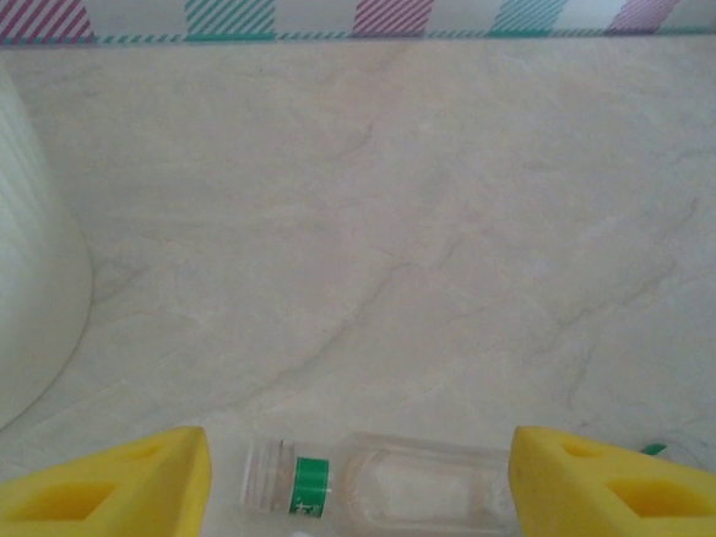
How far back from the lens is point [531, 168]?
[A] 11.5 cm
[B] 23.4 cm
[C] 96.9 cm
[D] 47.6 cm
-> [D] 47.6 cm
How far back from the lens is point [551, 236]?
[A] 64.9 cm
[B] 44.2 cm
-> [B] 44.2 cm
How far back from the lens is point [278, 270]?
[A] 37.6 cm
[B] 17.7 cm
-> [A] 37.6 cm
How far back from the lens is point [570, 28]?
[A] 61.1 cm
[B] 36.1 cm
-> [A] 61.1 cm
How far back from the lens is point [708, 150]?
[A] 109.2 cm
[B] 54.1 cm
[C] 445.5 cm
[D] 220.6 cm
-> [B] 54.1 cm
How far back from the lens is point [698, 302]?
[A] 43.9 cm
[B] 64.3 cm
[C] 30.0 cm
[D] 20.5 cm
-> [A] 43.9 cm
